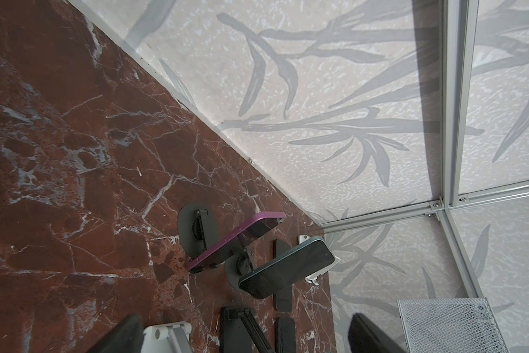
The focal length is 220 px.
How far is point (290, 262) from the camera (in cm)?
33.6
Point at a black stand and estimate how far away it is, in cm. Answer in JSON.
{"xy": [241, 332], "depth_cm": 37.3}
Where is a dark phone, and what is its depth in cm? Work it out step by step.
Location: (310, 256)
Opposite edges: (246, 291), (327, 247)
Size in the image = √((327 − 246)² + (291 − 247)²) = 92 px
Physical size ≈ 14.5 cm
Depth = focal length × physical size ÷ size in the image = 220 × 14.5 ÷ 92 = 34.7 cm
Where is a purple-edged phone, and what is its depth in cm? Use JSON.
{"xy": [265, 220], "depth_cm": 26.2}
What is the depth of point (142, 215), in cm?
28.9
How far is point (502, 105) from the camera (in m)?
0.421
